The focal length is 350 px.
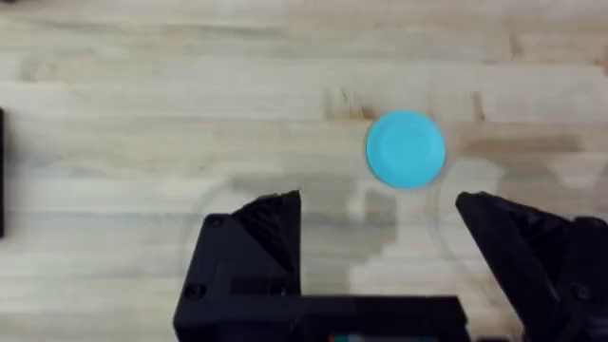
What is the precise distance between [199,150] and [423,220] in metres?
0.336

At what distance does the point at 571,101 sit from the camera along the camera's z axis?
52.3cm

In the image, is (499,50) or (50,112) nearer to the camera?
(50,112)

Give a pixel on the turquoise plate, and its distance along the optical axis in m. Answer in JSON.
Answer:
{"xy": [405, 150], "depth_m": 0.501}

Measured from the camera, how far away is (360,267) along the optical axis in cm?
49.3

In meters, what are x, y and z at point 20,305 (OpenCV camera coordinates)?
(-0.381, 0.178, 0.469)

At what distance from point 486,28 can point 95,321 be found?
0.705 metres

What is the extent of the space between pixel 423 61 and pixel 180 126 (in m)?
0.369

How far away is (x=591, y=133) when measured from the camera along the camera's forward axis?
52.1 cm

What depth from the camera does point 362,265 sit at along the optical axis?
19.43 inches

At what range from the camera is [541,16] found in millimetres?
530

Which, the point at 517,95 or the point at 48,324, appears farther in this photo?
the point at 517,95

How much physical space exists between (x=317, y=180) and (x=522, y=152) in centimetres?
30.9

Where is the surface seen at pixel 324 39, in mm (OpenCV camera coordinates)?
(34, -199, 511)

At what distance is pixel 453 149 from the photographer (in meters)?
0.509

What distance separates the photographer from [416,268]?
1.630 ft

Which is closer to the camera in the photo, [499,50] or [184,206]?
[184,206]

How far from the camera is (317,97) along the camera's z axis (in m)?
0.504
